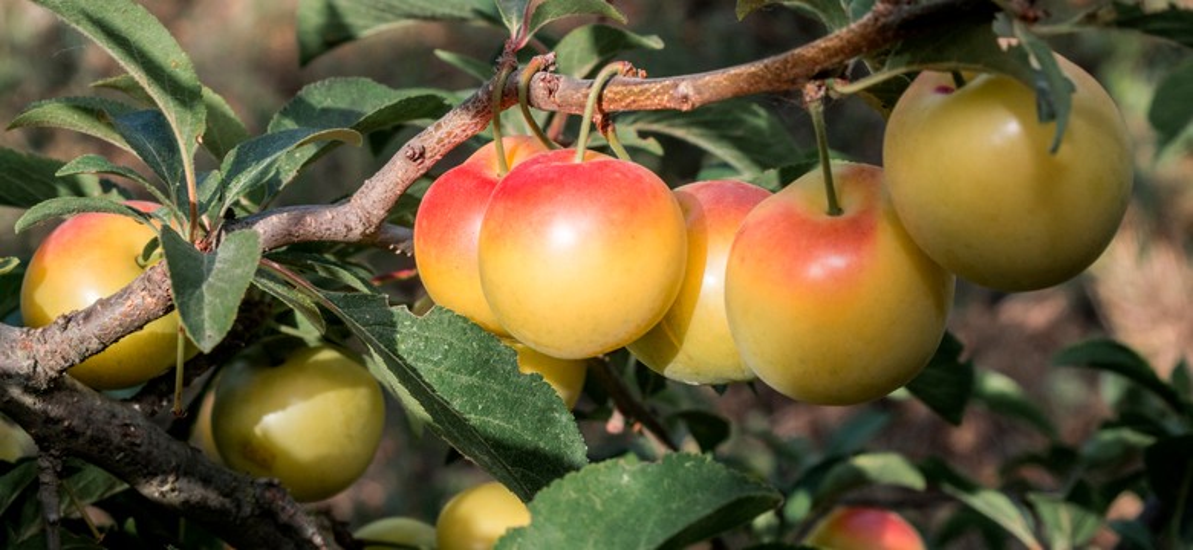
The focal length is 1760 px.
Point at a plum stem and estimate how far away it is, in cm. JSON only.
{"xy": [822, 142], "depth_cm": 28.7}
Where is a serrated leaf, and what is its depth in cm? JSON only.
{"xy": [468, 390], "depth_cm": 30.6}
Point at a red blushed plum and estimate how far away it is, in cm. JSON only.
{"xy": [832, 292], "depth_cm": 28.4}
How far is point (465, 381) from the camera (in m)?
0.307
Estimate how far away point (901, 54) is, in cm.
27.1
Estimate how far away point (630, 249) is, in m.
0.291
